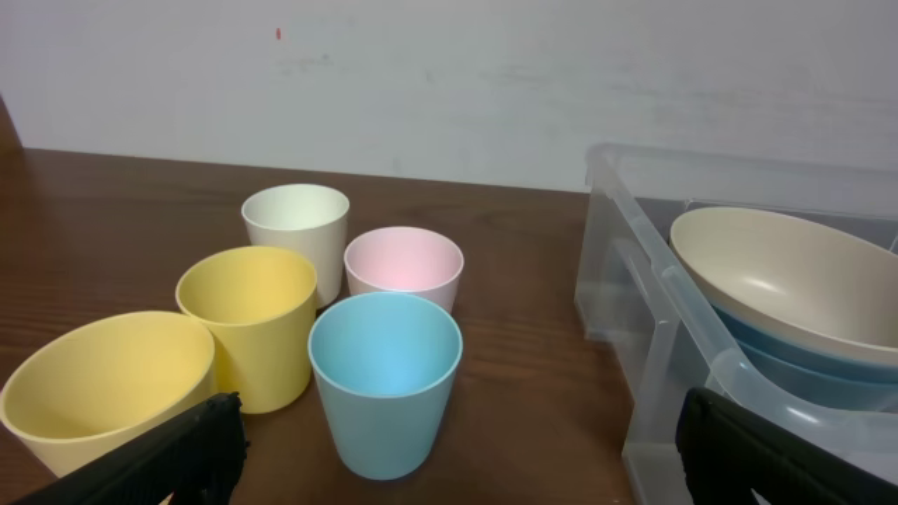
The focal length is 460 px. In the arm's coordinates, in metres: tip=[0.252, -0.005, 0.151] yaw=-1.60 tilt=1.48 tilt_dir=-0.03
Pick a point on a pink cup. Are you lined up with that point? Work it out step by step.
Pink cup: at (400, 258)
Where the gripper would land if it went straight down: below the image
Offset right in the image ~ -0.027 m
Offset up in the image ~ 0.220 m
Image right, in the arm's axes = (cos(yaw), sin(yaw)) = (cos(-1.60), sin(-1.60)) = (-0.029, -1.000)
Image up, in the arm's axes = (-sin(yaw), cos(yaw)) = (1.000, -0.029)
Move = offset right * image right + offset up * image up = -0.027 * (-0.029, -1.000) + 0.220 * (1.000, -0.029) = (0.221, 0.021) m
Target = tip + move = (0.252, -0.005) + (0.221, 0.021) = (0.473, 0.016) m
Distance to move = sqrt(0.221**2 + 0.021**2) = 0.222 m
Lined up (within 0.02 m)? 0.222 >= 0.02, so no
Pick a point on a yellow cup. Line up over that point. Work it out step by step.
Yellow cup: at (244, 292)
Where the gripper would land if it went straight down: below the image
Offset right in the image ~ -0.124 m
Offset up in the image ~ 0.175 m
Image right, in the arm's axes = (cos(yaw), sin(yaw)) = (cos(-1.60), sin(-1.60)) = (-0.029, -1.000)
Image up, in the arm's axes = (-sin(yaw), cos(yaw)) = (1.000, -0.029)
Move = offset right * image right + offset up * image up = -0.124 * (-0.029, -1.000) + 0.175 * (1.000, -0.029) = (0.179, 0.119) m
Target = tip + move = (0.252, -0.005) + (0.179, 0.119) = (0.431, 0.114) m
Distance to move = sqrt(0.179**2 + 0.119**2) = 0.215 m
Lined up already (within 0.02 m)? 0.215 >= 0.02, so no
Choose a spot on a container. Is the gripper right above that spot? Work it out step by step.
Container: at (671, 176)
Where the gripper would land if it went straight down: below the image
Offset right in the image ~ 0.184 m
Offset up in the image ~ 0.287 m
Image right, in the arm's axes = (cos(yaw), sin(yaw)) = (cos(-1.60), sin(-1.60)) = (-0.029, -1.000)
Image up, in the arm's axes = (-sin(yaw), cos(yaw)) = (1.000, -0.029)
Move = offset right * image right + offset up * image up = 0.184 * (-0.029, -1.000) + 0.287 * (1.000, -0.029) = (0.282, -0.192) m
Target = tip + move = (0.252, -0.005) + (0.282, -0.192) = (0.534, -0.197) m
Distance to move = sqrt(0.282**2 + (-0.192)**2) = 0.341 m
Lined up (within 0.02 m)? 0.341 >= 0.02, so no
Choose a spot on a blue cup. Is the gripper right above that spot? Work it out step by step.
Blue cup: at (385, 338)
Where the gripper would land if it went straight down: below the image
Offset right in the image ~ -0.028 m
Offset up in the image ~ 0.142 m
Image right, in the arm's axes = (cos(yaw), sin(yaw)) = (cos(-1.60), sin(-1.60)) = (-0.029, -1.000)
Image up, in the arm's axes = (-sin(yaw), cos(yaw)) = (1.000, -0.029)
Move = offset right * image right + offset up * image up = -0.028 * (-0.029, -1.000) + 0.142 * (1.000, -0.029) = (0.143, 0.024) m
Target = tip + move = (0.252, -0.005) + (0.143, 0.024) = (0.395, 0.019) m
Distance to move = sqrt(0.143**2 + 0.024**2) = 0.145 m
Lined up (within 0.02 m)? 0.145 >= 0.02, so no
